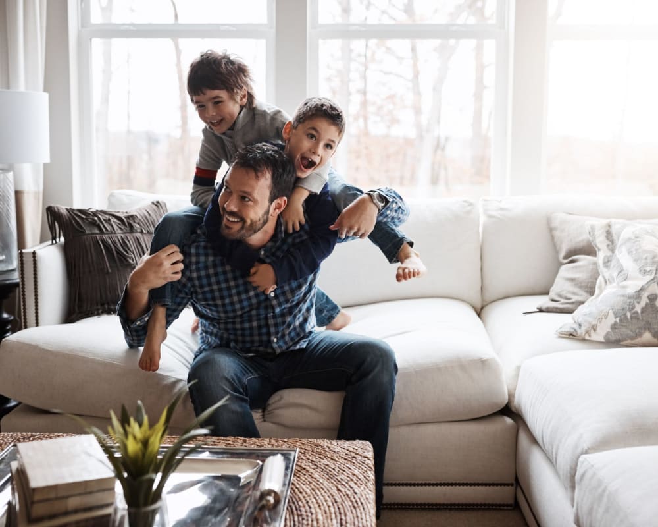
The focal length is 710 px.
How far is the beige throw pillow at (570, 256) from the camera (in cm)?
256.4
